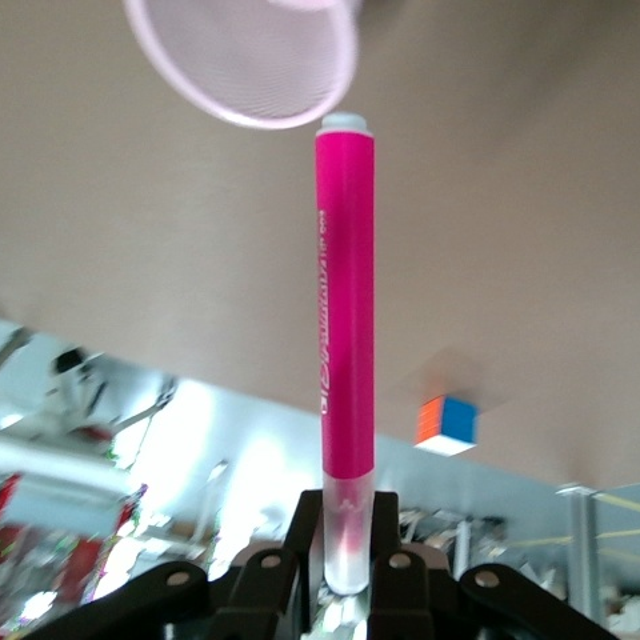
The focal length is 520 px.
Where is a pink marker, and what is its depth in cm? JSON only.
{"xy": [346, 302], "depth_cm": 12.4}
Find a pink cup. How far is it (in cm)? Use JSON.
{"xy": [242, 59], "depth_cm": 25.1}
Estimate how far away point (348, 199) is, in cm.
11.7
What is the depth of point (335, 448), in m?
0.14
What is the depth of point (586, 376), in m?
0.61
